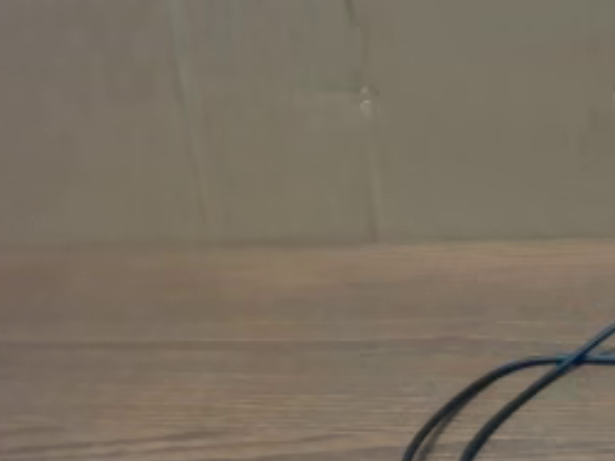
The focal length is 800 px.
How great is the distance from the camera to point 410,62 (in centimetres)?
59.6

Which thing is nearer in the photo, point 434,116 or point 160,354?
point 160,354

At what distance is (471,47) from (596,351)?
246mm

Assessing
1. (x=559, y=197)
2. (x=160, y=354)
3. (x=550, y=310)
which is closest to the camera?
(x=550, y=310)

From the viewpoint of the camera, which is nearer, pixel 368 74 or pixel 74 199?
pixel 368 74

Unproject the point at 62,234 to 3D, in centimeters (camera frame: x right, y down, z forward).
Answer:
(-21.1, 0.4, 76.3)

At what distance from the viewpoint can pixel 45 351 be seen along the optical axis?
592 mm

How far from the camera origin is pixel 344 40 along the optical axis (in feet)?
1.989

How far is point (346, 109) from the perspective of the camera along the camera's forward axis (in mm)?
626

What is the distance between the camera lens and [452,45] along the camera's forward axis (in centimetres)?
58.0

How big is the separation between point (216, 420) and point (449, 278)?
0.204 metres

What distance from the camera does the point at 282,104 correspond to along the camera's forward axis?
25.31 inches

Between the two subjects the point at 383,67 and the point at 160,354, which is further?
the point at 383,67

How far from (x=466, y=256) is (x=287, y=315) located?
14.6 cm

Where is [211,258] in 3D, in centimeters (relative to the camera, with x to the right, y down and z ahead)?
(-7.6, 2.4, 69.5)

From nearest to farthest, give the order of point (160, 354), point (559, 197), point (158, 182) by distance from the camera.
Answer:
1. point (160, 354)
2. point (559, 197)
3. point (158, 182)

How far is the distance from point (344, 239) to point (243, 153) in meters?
0.106

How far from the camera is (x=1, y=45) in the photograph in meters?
0.706

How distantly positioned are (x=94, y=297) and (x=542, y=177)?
0.361 meters

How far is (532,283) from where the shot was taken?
54.7 centimetres

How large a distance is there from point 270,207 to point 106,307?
0.149 m

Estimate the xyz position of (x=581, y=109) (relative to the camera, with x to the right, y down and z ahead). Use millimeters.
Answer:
(201, -90, 564)

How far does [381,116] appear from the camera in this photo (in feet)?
2.031
